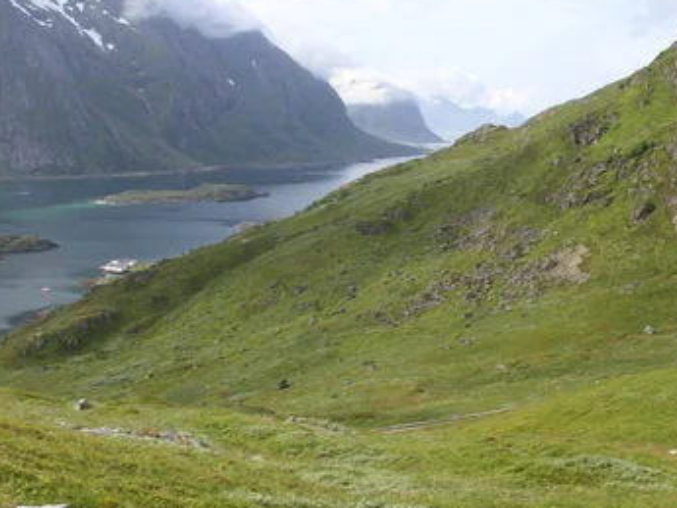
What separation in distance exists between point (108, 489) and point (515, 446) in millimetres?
27393

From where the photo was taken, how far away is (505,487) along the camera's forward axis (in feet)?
112

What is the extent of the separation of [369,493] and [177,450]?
32.5ft

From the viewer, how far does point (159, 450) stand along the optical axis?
3387 cm

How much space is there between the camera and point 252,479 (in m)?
29.6

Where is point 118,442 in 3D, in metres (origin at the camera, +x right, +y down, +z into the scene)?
(-9.69, 8.38, 35.09)

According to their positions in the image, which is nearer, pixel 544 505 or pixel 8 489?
pixel 8 489

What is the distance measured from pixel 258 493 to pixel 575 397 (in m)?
43.2

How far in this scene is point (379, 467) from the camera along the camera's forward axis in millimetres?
39404

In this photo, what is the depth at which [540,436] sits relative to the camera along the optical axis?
160 ft

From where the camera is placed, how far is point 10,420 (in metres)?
34.1

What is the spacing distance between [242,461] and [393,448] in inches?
459

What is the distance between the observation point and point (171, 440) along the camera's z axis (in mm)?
41063

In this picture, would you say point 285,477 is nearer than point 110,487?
No

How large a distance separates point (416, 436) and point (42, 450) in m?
32.9

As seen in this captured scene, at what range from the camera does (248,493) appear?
25001 mm

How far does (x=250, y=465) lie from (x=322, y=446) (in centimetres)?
1046

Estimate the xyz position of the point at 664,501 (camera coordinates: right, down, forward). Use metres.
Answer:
(13.99, 10.64, 32.25)

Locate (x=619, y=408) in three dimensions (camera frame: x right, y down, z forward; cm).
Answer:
(2058, 1140, 5544)

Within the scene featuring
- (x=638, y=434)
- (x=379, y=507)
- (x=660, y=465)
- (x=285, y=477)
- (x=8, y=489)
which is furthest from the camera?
(x=638, y=434)

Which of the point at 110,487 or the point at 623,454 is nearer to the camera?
the point at 110,487

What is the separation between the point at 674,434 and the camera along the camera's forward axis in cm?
4780

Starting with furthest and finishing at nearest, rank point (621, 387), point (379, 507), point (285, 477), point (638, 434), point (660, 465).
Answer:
point (621, 387) > point (638, 434) > point (660, 465) > point (285, 477) > point (379, 507)
